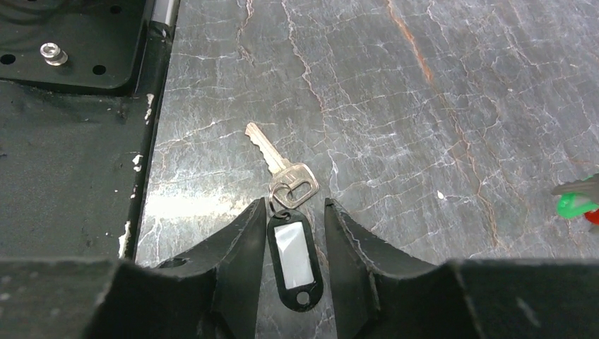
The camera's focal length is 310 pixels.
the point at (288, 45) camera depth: 0.192 metres
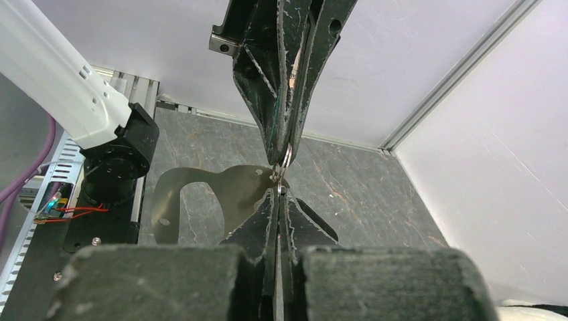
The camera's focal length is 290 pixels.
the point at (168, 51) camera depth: 0.604 metres
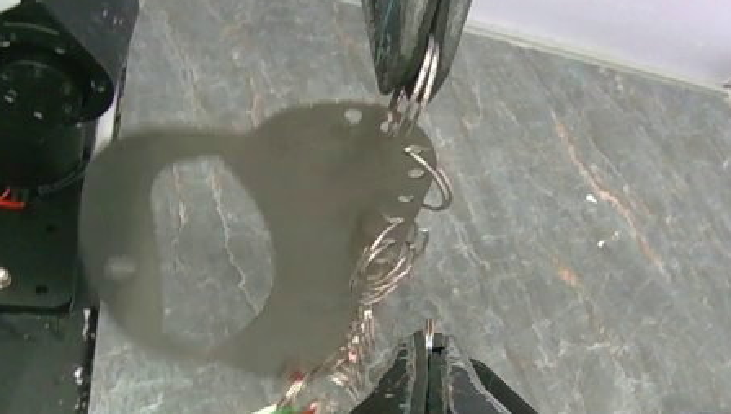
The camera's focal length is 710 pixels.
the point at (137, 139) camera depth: 0.486 metres
